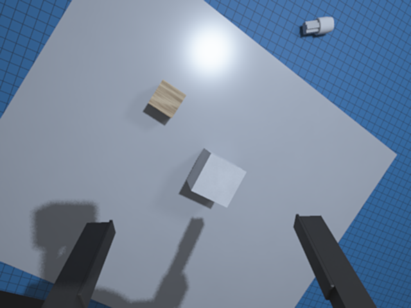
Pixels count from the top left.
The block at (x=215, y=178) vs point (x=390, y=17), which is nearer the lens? The block at (x=215, y=178) is in front.
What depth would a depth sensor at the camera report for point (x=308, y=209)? Somewhere near 326 millimeters.
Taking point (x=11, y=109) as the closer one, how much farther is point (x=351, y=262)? It's 104 millimeters farther away.
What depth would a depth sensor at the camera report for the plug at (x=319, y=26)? It's roughly 279 millimeters from the lens.
